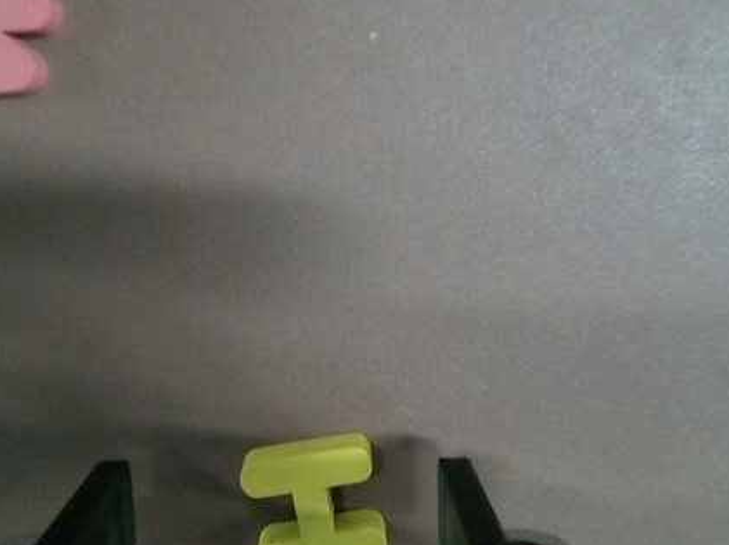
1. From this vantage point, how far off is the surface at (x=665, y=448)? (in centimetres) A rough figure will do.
17 centimetres.
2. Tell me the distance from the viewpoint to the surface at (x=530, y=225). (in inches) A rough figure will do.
6 inches.
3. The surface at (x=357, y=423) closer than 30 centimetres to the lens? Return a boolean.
True
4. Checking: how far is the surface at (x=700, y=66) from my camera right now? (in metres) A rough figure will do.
0.16 metres.
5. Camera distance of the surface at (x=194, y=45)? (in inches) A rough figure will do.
6 inches.
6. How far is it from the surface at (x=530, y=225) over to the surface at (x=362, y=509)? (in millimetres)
81 millimetres.
